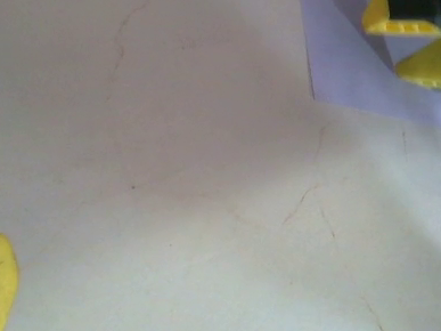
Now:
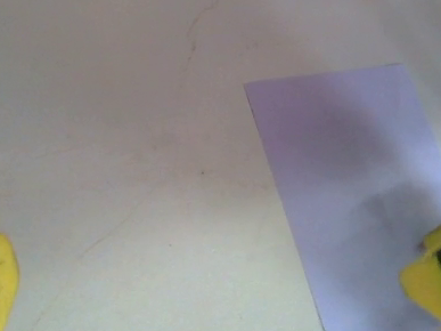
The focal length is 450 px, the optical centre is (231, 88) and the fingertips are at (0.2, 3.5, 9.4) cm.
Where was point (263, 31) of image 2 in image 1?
[202, 28]
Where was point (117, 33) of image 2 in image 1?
[32, 45]
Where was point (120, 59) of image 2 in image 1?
[35, 74]
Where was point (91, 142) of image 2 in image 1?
[4, 167]
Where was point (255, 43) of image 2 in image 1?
[193, 43]
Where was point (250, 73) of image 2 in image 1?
[186, 76]
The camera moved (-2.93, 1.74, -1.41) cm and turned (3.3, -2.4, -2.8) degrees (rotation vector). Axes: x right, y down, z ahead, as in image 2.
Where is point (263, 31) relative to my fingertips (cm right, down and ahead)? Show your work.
In image 1: (202, 28)
Lens distortion: small
Without the rotation = (202, 28) rotated by (-3.3, 2.4, 2.8) degrees = (223, 53)
Disparity in x = 223 - 263 = -40 px
Pixels from centre = 223 - 231 = -8 px
Depth = (focal length · move right - pixels from centre · move ahead) / disparity = (450 · (-2.93) - (-8) · (-1.41)) / (-40) = (-1318.5 - 11.28) / (-40) = -1329.78 / (-40) = 33.2 cm
Right of the camera = (x - centre x) · depth / focal length = (263 - 231) · 33.2 / 450 = 2.4 cm
Down from the camera = (y - centre y) · depth / focal length = (31 - 88) · 33.2 / 450 = -4.2 cm
Offset = (right, down, depth) - fingertips = (2.4, -4.2, 33.2) - (0.2, 3.5, 9.4) = (2.2, -7.7, 23.8) cm
Would the fingertips close on that exact spot? no
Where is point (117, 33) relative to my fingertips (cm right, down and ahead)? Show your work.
In image 1: (32, 45)
Lens distortion: small
Without the rotation = (32, 45) rotated by (-3.3, 2.4, 2.8) degrees = (57, 63)
Disparity in x = 57 - 117 = -60 px
Pixels from centre = 57 - 231 = -174 px
Depth = (focal length · move right - pixels from centre · move ahead) / disparity = (450 · (-2.93) - (-174) · (-1.41)) / (-60) = (-1318.5 - 245.34) / (-60) = -1563.84 / (-60) = 26.1 cm
Right of the camera = (x - centre x) · depth / focal length = (117 - 231) · 26.1 / 450 = -6.6 cm
Down from the camera = (y - centre y) · depth / focal length = (33 - 88) · 26.1 / 450 = -3.2 cm
Offset = (right, down, depth) - fingertips = (-6.6, -3.2, 26.1) - (0.2, 3.5, 9.4) = (-6.8, -6.7, 16.7) cm
Would the fingertips close on that exact spot? no
